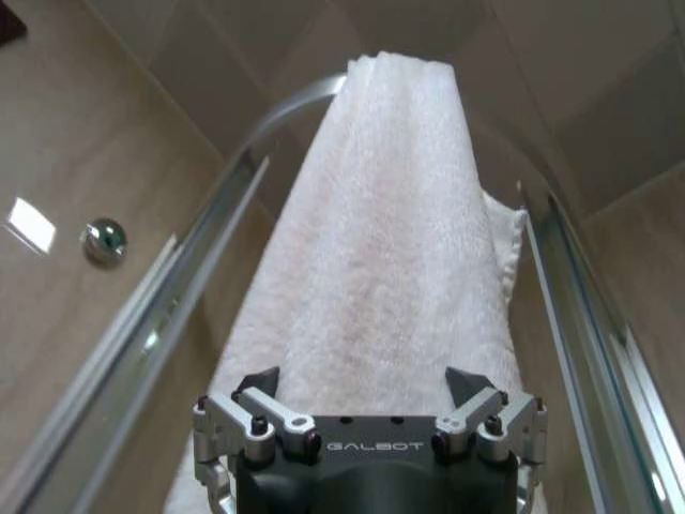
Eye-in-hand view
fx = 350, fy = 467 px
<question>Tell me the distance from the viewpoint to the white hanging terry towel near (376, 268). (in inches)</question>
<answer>9.9 inches</answer>
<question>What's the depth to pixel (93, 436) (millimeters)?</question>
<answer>380 millimeters</answer>
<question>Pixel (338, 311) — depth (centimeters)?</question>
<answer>21.7 centimeters</answer>
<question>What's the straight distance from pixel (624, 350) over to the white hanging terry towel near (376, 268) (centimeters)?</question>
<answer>84.6 centimeters</answer>
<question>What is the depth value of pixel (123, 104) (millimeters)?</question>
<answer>1028 millimeters</answer>
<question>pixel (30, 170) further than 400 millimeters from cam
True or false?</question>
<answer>True</answer>
